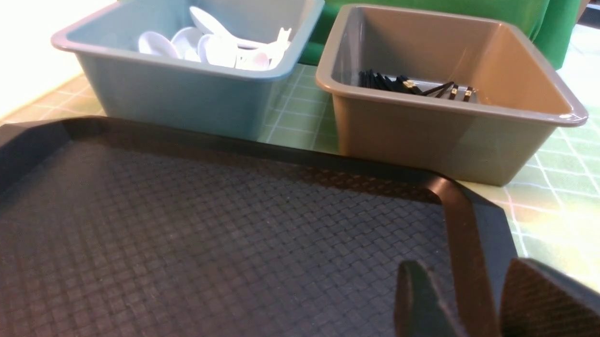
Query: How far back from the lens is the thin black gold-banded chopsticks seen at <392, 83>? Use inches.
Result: It's 21.1 inches away.
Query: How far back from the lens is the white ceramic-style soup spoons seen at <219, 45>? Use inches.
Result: It's 20.9 inches away.
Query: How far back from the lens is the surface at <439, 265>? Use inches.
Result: It's 11.7 inches away.
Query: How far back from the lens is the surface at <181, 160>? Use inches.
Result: It's 15.6 inches away.
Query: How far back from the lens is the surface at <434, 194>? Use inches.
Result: It's 14.2 inches away.
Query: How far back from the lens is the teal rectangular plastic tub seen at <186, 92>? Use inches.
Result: It's 15.0 inches away.
